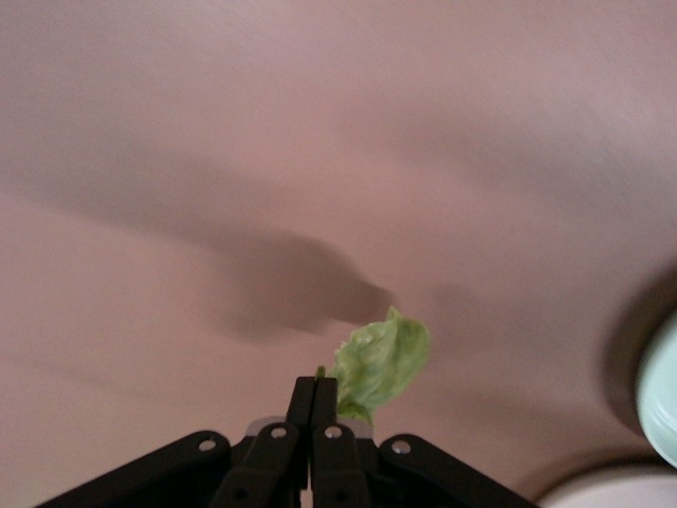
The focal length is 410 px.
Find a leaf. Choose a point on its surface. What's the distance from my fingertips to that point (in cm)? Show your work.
Where the fingertips would meet: at (316, 413), depth ≈ 16.4 cm
Leaf: at (382, 363), depth ≈ 18.0 cm
Forward = object depth − fingertip depth = 18.0 − 16.4 = 1.6 cm
Right of the fingertips ≈ 2.8 cm
Down from the fingertips ≈ -1.6 cm
Total distance = √(forward² + right² + down²) = √(1.6² + 2.8² + (-1.6)²) = 3.6 cm
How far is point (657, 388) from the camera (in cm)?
27.9
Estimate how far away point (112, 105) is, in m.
0.24
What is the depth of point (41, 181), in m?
0.27
